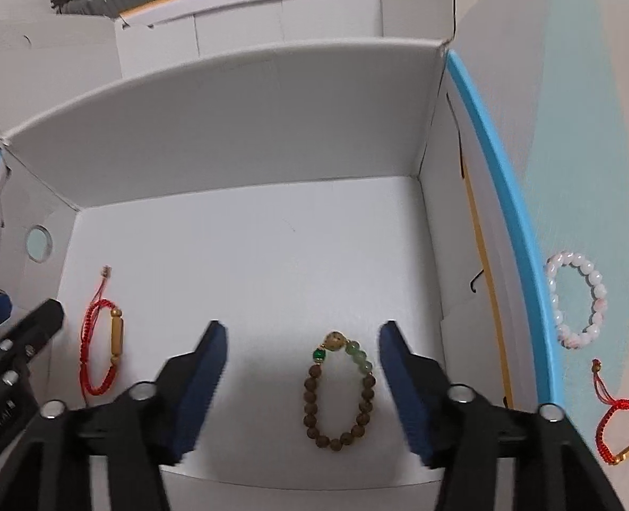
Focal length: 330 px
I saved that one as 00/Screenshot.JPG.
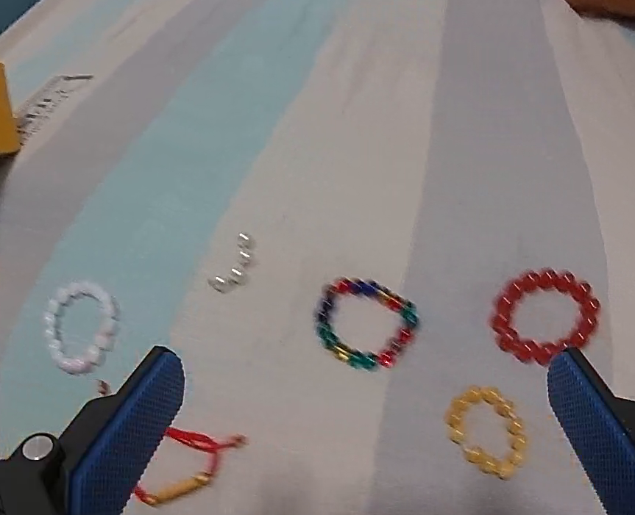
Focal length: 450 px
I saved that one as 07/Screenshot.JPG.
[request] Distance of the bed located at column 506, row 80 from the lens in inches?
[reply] roughly 17.6 inches
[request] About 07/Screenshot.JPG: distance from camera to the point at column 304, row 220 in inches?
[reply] roughly 13.7 inches
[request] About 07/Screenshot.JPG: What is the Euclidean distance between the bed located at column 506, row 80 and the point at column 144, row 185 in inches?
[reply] roughly 15.6 inches
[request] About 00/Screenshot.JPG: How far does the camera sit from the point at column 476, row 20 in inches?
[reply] roughly 15.3 inches
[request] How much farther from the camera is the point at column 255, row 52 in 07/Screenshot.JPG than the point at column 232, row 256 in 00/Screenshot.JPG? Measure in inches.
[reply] 11.7 inches
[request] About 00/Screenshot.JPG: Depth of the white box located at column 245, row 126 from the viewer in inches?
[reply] roughly 7.7 inches
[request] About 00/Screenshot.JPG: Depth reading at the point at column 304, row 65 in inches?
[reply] roughly 6.1 inches
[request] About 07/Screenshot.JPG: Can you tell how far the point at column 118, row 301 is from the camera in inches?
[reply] roughly 12.6 inches
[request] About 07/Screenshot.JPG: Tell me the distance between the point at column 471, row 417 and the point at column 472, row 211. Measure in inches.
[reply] roughly 6.3 inches
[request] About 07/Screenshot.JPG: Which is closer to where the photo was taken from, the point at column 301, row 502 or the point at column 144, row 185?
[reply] the point at column 301, row 502
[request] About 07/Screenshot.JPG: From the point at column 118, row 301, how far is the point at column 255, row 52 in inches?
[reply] roughly 14.4 inches
